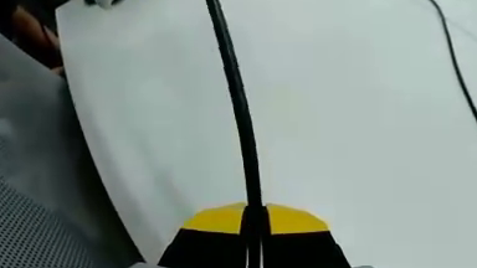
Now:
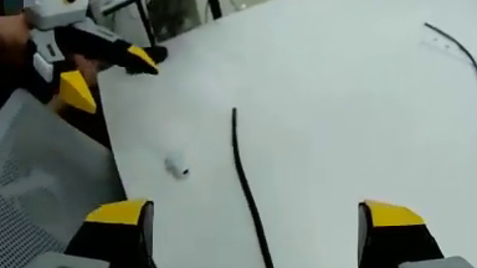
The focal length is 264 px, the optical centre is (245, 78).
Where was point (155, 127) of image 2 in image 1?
[113, 54]
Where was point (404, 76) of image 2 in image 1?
[368, 13]
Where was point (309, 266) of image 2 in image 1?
[274, 191]
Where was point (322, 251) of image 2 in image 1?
[286, 175]
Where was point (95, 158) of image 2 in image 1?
[51, 89]
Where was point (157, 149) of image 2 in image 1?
[114, 75]
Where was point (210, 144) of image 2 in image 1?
[168, 67]
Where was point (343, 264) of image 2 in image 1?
[310, 190]
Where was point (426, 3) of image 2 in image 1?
out of view
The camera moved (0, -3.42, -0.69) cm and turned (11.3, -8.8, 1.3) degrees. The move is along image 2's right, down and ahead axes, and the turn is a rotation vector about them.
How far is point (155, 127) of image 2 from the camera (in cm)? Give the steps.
In image 1: (113, 54)
Lens distortion: too large to triangulate
Depth ≈ 37.9 cm
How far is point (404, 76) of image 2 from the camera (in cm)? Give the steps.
In image 1: (368, 13)
Lens distortion: too large to triangulate
Depth ≈ 38.0 cm
